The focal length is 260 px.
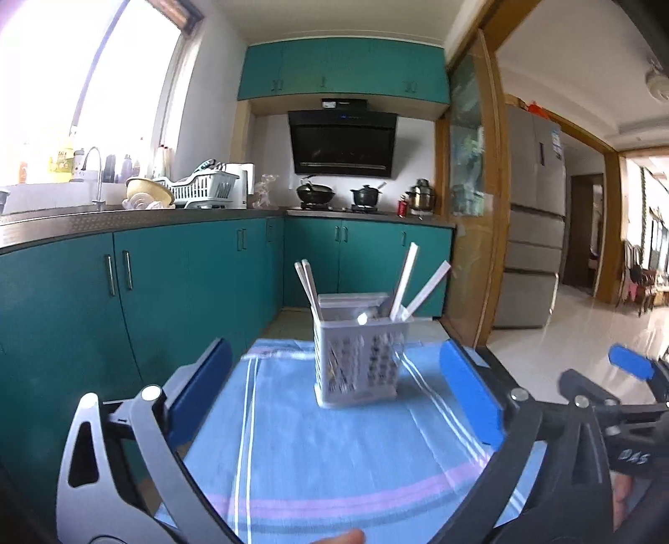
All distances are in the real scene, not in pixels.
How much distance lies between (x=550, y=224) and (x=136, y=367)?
8.502ft

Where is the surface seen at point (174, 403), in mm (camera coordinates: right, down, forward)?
(-55, 47, 66)

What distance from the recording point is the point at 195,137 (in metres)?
1.397

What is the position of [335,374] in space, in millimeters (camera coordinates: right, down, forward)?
(2, 161, 364)

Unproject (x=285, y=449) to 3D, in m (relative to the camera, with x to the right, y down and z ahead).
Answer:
(-0.066, 0.246, 0.280)

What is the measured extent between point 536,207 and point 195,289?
2.269m

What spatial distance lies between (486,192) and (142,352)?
1.758 m

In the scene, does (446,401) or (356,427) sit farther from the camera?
(446,401)

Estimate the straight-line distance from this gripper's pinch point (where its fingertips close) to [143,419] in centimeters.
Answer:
9.9

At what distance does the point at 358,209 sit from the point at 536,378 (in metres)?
1.799

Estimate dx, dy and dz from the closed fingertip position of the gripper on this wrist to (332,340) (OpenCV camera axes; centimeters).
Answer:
(-0.3, 6.6, 21.6)

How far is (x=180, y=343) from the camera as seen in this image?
73.3cm

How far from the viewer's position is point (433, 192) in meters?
2.148

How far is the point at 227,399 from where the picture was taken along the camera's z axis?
0.363 meters

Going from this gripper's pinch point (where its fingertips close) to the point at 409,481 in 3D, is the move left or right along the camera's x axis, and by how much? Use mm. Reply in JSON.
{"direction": "right", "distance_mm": 93}

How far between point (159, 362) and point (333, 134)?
2.019 meters

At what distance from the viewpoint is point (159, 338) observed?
0.623 metres

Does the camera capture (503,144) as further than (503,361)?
No

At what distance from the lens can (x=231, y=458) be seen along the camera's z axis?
0.808 feet

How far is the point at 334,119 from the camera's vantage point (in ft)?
6.102

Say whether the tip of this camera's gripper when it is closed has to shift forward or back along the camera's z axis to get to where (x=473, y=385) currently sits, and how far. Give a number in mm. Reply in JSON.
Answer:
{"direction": "back", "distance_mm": 49}

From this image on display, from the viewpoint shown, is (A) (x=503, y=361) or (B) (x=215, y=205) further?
(A) (x=503, y=361)

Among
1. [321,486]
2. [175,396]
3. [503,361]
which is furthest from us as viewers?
[503,361]

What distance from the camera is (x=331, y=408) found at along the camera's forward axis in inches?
14.69

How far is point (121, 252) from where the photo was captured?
471 mm

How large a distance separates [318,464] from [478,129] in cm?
185.9

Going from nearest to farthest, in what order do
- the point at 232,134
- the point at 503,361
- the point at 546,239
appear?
the point at 503,361 → the point at 546,239 → the point at 232,134
